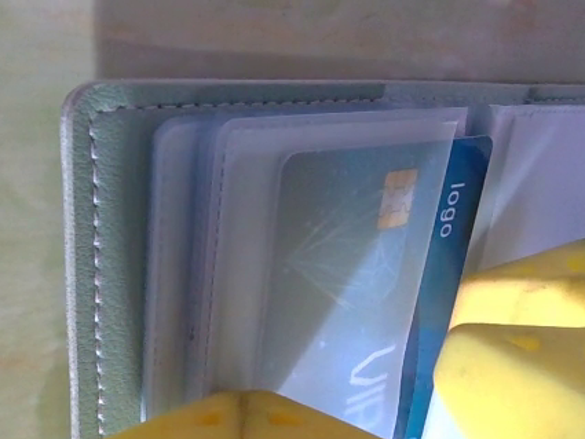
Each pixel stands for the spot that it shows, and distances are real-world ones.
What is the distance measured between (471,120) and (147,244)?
7.3 cm

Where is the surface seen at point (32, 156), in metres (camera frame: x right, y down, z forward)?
(-0.035, -0.008, 0.069)

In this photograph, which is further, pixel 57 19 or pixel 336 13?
pixel 336 13

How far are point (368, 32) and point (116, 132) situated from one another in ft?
0.162

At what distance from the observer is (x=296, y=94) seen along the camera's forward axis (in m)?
0.091

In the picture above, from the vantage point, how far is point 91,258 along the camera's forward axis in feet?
0.253

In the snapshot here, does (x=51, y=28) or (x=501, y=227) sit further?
(x=501, y=227)

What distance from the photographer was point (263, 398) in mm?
86

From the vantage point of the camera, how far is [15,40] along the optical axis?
63mm

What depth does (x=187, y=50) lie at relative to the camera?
7.7 cm

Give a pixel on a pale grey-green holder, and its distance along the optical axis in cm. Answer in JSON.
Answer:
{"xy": [86, 300], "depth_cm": 7.9}

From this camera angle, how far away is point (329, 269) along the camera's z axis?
0.098 metres

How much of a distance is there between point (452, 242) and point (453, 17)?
46mm

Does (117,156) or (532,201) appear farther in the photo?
(532,201)

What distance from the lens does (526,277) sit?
12.2cm

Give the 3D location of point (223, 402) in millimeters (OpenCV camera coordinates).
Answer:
(-11, 28, 83)

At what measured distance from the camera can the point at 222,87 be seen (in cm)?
8.2

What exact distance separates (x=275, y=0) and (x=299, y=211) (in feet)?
0.109
